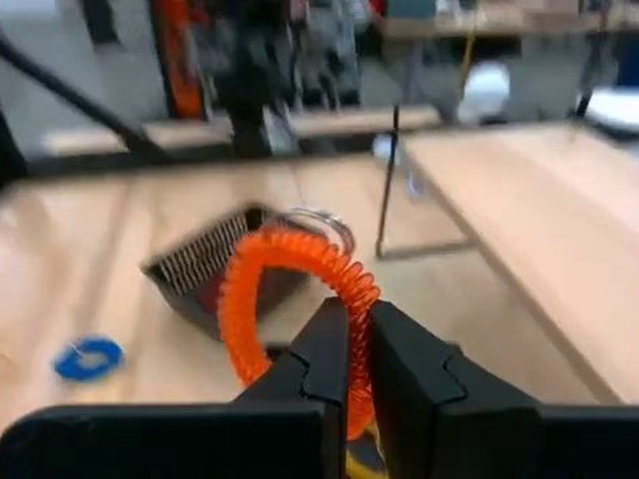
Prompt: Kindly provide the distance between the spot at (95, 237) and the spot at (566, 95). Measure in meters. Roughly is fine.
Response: 3.24 meters.

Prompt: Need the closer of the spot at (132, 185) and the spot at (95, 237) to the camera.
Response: The spot at (95, 237).

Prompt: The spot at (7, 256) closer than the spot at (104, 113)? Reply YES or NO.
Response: YES.

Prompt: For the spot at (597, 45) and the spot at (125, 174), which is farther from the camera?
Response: The spot at (597, 45).

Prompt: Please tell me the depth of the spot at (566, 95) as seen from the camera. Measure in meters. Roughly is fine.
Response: 2.93 meters.

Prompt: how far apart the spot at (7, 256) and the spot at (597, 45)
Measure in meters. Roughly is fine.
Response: 3.13 meters.

